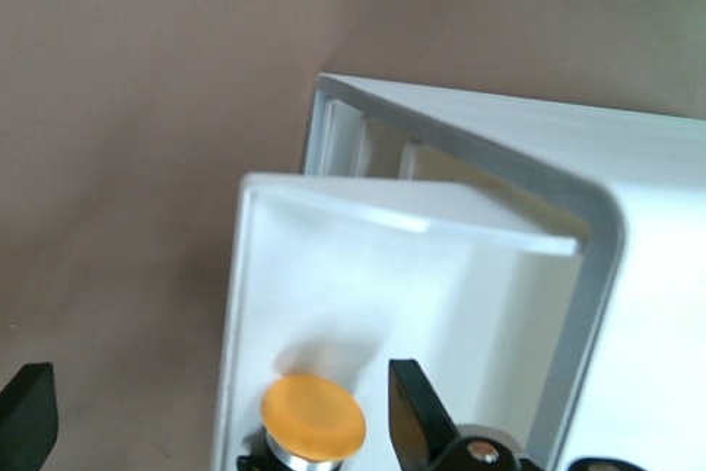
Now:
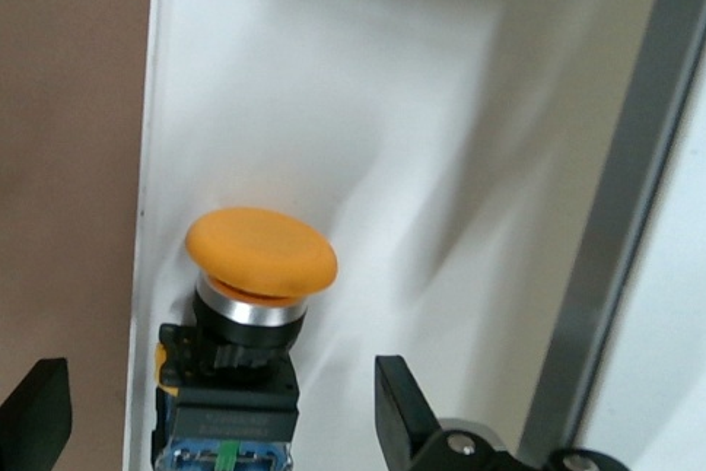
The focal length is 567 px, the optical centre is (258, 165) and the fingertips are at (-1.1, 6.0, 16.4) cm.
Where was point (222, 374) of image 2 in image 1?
out of view
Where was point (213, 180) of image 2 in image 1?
[279, 358]
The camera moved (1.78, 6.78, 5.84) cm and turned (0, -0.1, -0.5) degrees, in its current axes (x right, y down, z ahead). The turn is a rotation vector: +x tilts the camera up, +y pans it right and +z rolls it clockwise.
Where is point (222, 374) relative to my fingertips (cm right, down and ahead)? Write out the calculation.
Same point in image 1: out of view, so can't triangulate
Depth by eye ≈ 13.9 cm
Right of the camera = (x − centre x) × depth / focal length = (222 − 258) × 13.9 / 567 = -0.9 cm
Down from the camera = (y − centre y) × depth / focal length = (374 − 165) × 13.9 / 567 = 5.1 cm
From the fingertips = (right, down, depth) − fingertips = (-0.9, 5.1, 13.9) − (-1.1, 6.0, 16.4) = (0.2, -0.9, -2.5) cm
Between the fingers? maybe
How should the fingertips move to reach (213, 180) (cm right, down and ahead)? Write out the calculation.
Same point in image 1: (279, 358)
Lens distortion: small
Corrected for the turn = (279, 358) rotated by (0, 0.1, 0.5) degrees = (278, 358)
Disparity in y = 358 − 180 = 178 px
Pixels from centre = 358 − 165 = 193 px
Depth = (focal length × move down − pixels from centre × move ahead) / disparity = (567 × 6.78 − 193 × 5.84) / 178 = (3844.26 − 1127.12) / 178 = 2717.14 / 178 = 15.3 cm
Right of the camera = (x − centre x) × depth / focal length = (213 − 258) × 15.3 / 567 = -1.2 cm
Down from the camera = (y − centre y) × depth / focal length = (180 − 165) × 15.3 / 567 = 0.4 cm
From the fingertips = (right, down, depth) − fingertips = (-1.2, 0.4, 15.3) − (-1.1, 6.0, 16.4) = (-0.1, -5.6, -1.1) cm
Between the fingers? no
